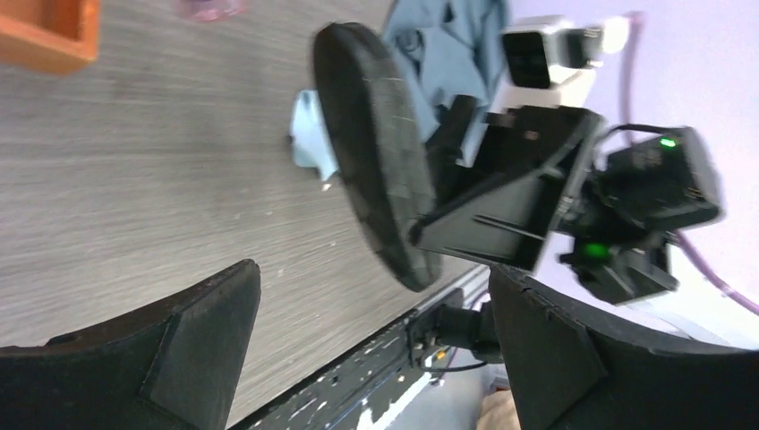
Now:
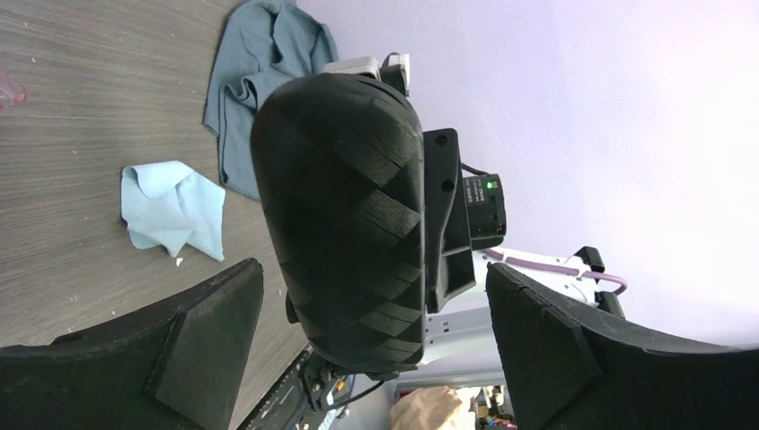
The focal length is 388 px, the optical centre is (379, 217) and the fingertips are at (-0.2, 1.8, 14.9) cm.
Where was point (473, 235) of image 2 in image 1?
[654, 208]
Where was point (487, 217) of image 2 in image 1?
[666, 182]
